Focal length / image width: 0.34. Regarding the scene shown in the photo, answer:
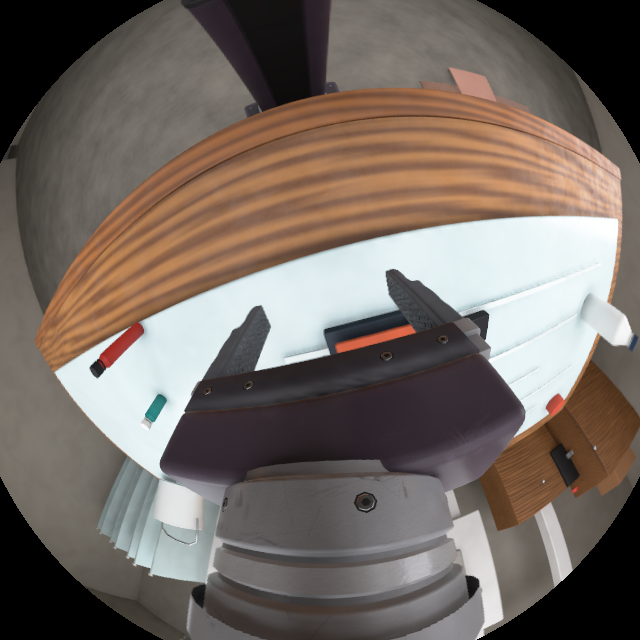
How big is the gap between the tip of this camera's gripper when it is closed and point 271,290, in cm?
10.8

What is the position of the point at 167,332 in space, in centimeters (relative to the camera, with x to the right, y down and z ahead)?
(-25.7, 2.1, 29.8)

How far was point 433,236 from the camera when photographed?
9.12 inches

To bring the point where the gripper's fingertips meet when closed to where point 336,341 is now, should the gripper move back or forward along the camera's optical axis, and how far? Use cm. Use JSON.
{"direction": "forward", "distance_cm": 10.1}

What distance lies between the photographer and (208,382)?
0.082m

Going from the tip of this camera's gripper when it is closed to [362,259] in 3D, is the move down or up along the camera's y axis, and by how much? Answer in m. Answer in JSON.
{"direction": "up", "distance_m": 0.055}

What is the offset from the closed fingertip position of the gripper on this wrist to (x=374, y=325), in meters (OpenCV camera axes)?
(0.067, 0.025, 0.090)

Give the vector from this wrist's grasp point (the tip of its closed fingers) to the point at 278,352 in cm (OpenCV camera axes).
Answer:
(-6.6, 6.6, 12.9)

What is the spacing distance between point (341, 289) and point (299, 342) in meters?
0.098

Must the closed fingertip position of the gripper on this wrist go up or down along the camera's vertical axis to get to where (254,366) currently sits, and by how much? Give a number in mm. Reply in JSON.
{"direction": "down", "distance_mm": 50}

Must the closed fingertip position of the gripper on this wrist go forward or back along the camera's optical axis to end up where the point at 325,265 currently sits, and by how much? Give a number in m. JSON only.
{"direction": "forward", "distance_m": 0.068}

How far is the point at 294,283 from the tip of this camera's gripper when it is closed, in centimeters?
9.1

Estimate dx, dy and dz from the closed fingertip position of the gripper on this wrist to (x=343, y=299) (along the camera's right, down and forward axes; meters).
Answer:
(0.026, -0.009, 0.089)

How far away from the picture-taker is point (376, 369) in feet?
0.208

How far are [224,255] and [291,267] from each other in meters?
0.104

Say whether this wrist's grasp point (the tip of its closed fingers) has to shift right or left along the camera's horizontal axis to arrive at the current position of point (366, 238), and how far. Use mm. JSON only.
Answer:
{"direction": "right", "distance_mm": 56}

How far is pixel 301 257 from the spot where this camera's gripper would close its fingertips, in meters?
0.115

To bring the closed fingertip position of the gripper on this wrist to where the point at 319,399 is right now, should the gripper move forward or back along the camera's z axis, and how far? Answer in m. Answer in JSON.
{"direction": "back", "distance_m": 0.126}

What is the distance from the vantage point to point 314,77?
0.350 m

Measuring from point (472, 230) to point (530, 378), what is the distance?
1.640 feet
